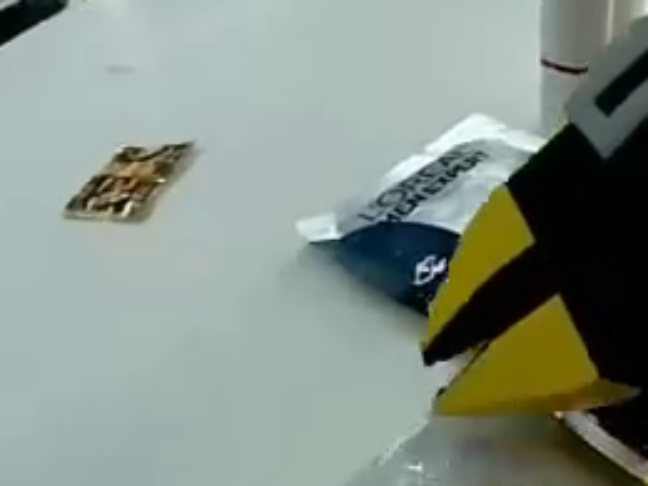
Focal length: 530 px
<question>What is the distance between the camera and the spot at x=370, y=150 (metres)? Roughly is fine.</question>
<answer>Measured from the camera, the spot at x=370, y=150 is 0.25 m away.</answer>
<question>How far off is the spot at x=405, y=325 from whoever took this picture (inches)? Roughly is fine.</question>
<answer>Measured from the camera, the spot at x=405, y=325 is 7 in away.</answer>
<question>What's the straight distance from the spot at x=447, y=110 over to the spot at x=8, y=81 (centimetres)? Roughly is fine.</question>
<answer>The 3D distance between the spot at x=447, y=110 and the spot at x=8, y=81 comes to 58 cm.</answer>
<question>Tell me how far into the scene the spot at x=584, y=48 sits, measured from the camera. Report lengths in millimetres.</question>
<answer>In camera coordinates, the spot at x=584, y=48 has a depth of 206 mm.</answer>
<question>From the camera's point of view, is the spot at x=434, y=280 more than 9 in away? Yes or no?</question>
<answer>no</answer>
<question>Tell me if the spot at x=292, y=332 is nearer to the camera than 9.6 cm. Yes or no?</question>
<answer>no</answer>
